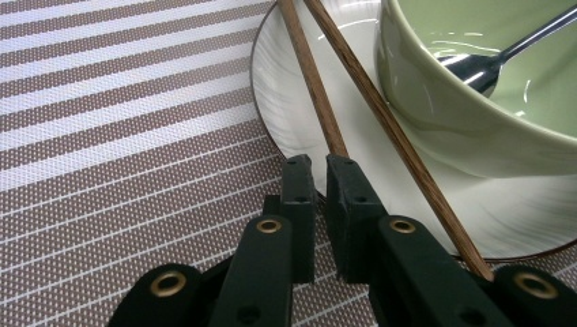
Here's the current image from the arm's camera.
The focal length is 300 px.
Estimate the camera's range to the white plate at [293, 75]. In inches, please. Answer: Roughly 6.5 inches
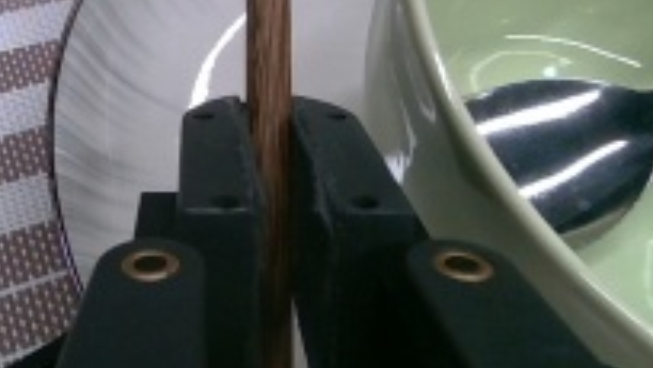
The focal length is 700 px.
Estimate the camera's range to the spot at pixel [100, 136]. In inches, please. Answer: Roughly 5.2 inches
